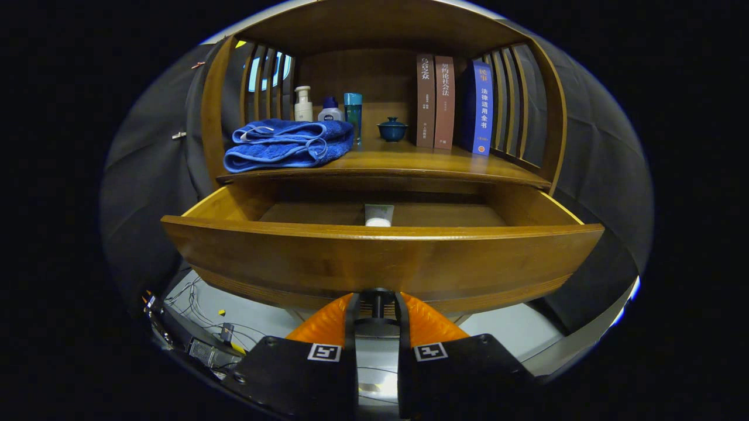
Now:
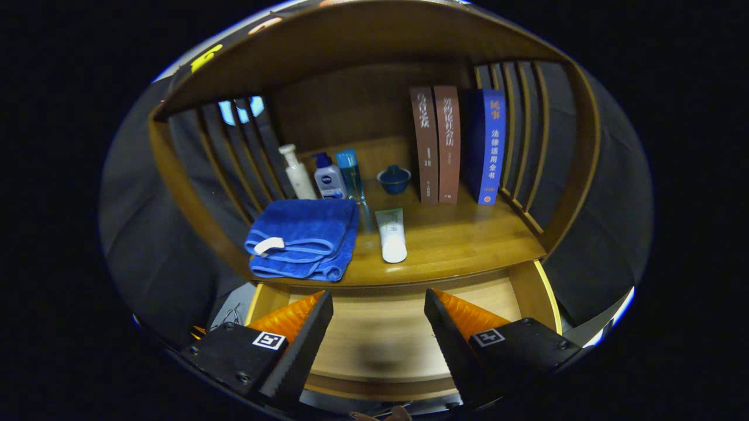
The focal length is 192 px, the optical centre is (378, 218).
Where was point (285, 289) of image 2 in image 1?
[250, 212]
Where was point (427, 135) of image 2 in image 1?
[426, 85]
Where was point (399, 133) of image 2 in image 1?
[402, 100]
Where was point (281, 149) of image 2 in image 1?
[297, 88]
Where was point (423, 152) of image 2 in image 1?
[422, 99]
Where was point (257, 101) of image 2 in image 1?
[289, 60]
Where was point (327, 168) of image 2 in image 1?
[332, 109]
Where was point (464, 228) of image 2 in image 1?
[458, 158]
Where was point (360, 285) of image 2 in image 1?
[343, 170]
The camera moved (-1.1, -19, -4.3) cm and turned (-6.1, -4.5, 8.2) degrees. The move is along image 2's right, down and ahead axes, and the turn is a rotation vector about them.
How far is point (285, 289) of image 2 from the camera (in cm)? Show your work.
Match in image 1: (250, 212)
Lens distortion: too large to triangulate
Estimated depth ≈ 35.9 cm
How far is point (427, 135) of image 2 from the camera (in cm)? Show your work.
Match in image 1: (426, 85)
Lens distortion: too large to triangulate
Estimated depth ≈ 28.9 cm
